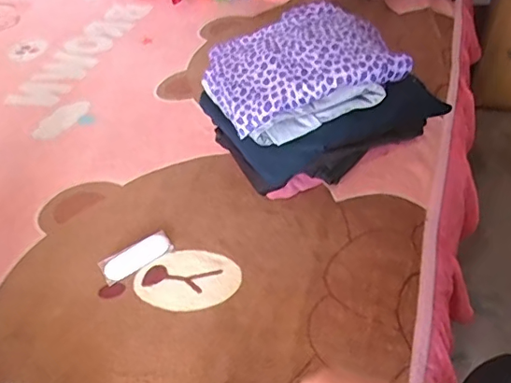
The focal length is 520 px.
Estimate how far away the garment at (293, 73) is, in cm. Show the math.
Endpoints: (221, 111), (378, 32)
Real span ≈ 25.8 cm
Span in the image = √((378 − 221)² + (111 − 32)²) = 176 px
Depth = focal length × real span / span in the image = 520 × 25.8 / 176 = 76.2 cm
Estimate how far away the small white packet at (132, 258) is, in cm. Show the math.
Endpoints: (103, 275), (169, 240)
Real span ≈ 10.6 cm
Span in the image = √((169 − 103)² + (275 − 240)²) = 75 px
Depth = focal length × real span / span in the image = 520 × 10.6 / 75 = 73.5 cm
